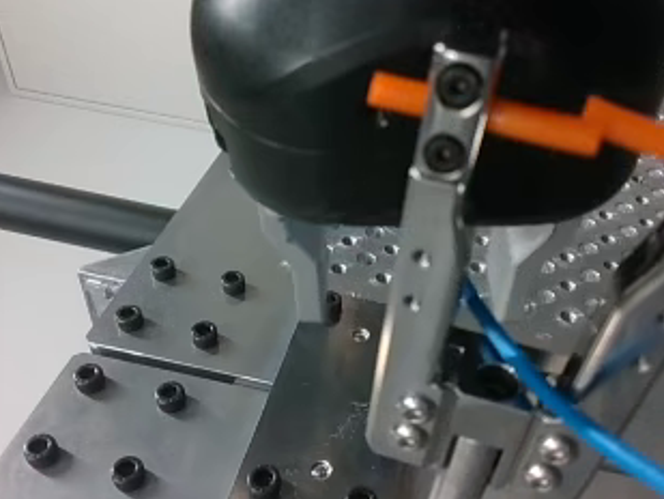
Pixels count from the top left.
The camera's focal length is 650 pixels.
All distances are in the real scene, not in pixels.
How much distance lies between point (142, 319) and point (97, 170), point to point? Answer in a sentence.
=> Between point (142, 319) and point (97, 170), the distance is 132.9cm.
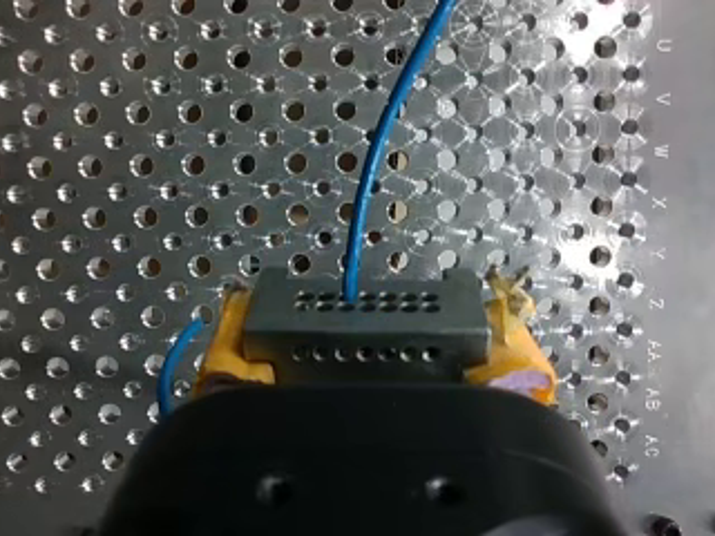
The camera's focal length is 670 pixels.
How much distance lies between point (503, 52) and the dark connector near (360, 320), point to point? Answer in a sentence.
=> Between point (503, 52) and the dark connector near (360, 320), the distance is 18.6cm.
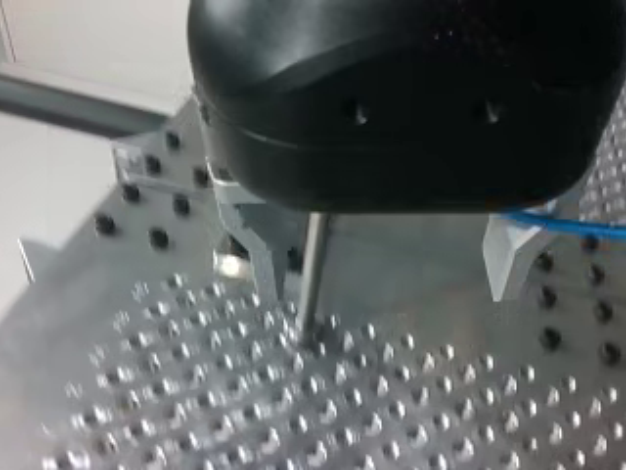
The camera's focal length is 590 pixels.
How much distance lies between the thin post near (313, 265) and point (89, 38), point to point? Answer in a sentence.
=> Between the thin post near (313, 265) and point (89, 38), the distance is 164.6cm.
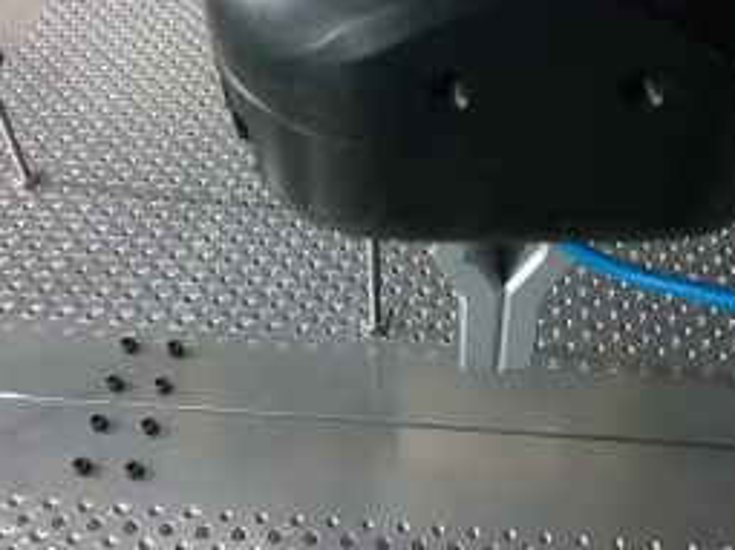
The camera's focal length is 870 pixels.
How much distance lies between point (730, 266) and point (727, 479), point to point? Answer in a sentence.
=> Between point (730, 266) and point (727, 479), the distance is 18.2cm.
